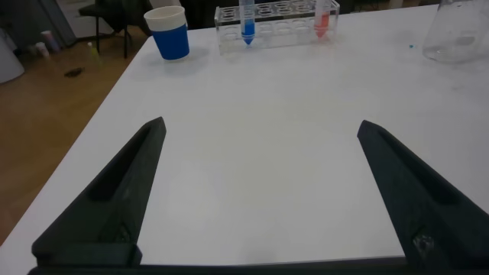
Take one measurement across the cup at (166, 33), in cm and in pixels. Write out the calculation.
Physical size ≈ 6.3 cm
Edges: (153, 35), (186, 31)
Size in the image = √((186 − 153)² + (35 − 31)²) = 33 px
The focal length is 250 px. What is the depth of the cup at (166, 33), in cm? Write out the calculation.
Depth = focal length × physical size ÷ size in the image = 250 × 6.3 ÷ 33 = 47.7 cm
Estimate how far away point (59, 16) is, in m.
2.547
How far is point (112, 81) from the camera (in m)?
1.999
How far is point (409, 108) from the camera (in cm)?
33.5
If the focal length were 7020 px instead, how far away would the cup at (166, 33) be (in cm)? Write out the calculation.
Depth = focal length × physical size ÷ size in the image = 7020 × 6.3 ÷ 33 = 1340.2 cm
